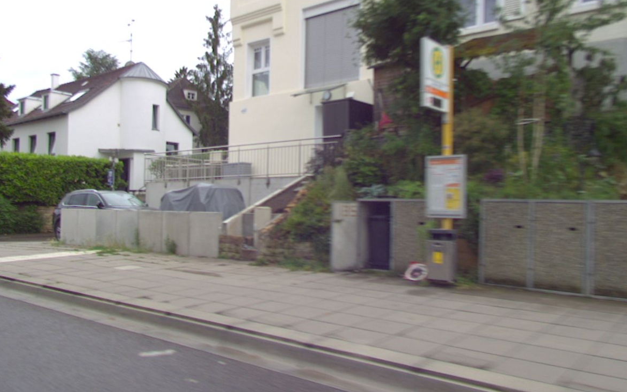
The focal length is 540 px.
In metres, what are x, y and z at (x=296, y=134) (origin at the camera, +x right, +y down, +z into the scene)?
(-0.55, -1.85, 16.66)

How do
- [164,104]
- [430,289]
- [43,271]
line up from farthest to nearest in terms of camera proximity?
[164,104], [43,271], [430,289]

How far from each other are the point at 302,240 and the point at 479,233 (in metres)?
3.12

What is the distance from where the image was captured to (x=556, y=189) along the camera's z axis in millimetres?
8739

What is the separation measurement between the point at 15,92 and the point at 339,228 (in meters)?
26.4

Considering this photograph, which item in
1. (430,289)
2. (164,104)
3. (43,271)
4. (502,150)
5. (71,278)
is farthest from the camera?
(164,104)

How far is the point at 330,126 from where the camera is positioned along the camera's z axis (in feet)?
53.9

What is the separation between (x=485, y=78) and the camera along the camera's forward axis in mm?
10803

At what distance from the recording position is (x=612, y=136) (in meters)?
9.81

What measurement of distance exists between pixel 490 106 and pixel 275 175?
793 cm

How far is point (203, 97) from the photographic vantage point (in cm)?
4799

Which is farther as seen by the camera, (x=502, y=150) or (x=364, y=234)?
(x=502, y=150)

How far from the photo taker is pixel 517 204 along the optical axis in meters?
7.95

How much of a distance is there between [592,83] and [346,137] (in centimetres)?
534

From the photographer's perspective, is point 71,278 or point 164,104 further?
point 164,104

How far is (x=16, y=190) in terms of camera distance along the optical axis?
23262mm

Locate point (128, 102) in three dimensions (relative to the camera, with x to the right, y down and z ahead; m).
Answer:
(-11.57, -5.69, 32.53)

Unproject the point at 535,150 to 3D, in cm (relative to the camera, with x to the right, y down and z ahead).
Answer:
(384, -78, 973)

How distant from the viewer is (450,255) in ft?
24.8

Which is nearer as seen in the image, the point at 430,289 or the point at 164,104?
the point at 430,289

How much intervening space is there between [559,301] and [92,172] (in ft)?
75.3

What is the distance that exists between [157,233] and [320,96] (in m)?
6.50

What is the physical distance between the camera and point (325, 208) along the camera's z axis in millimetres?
10685
